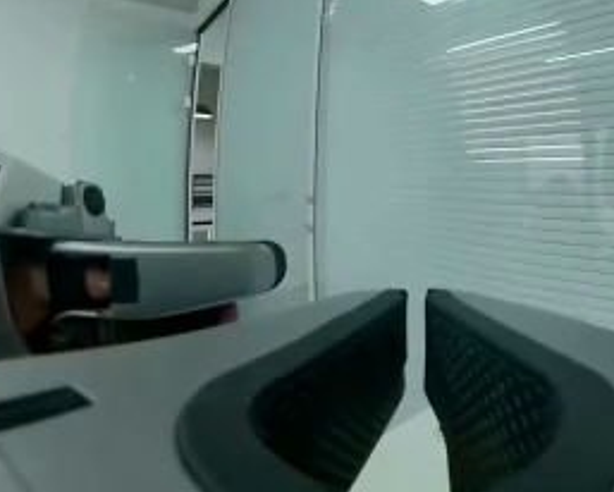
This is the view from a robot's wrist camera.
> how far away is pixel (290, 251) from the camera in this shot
Looks like 134.7 cm.
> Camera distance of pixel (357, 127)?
Roughly 96.5 cm.
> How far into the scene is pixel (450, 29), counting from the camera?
Depth: 65.0 cm.
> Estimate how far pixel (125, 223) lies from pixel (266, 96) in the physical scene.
About 197.3 cm, straight-line.
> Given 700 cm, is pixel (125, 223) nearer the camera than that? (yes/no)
yes
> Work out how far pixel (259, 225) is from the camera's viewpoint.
156.7 cm, roughly.
